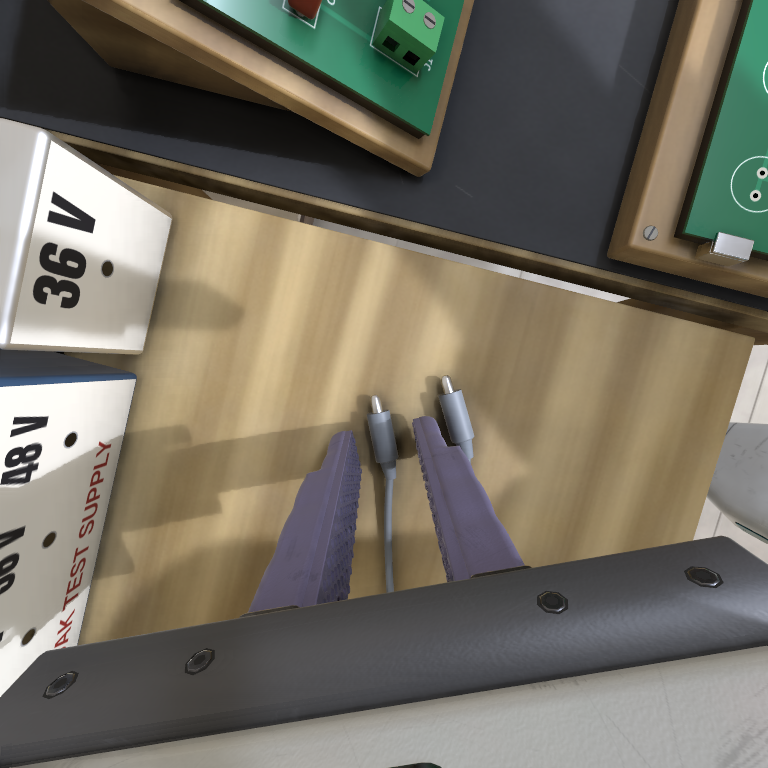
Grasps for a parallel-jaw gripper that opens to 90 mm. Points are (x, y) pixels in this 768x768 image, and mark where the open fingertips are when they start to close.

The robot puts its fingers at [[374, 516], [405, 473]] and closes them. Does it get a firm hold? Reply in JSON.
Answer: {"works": false, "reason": "slips"}

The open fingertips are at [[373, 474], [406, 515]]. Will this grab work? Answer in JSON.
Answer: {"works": false, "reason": "slips"}

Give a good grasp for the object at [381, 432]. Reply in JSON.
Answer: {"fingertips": [[363, 497], [416, 492]]}

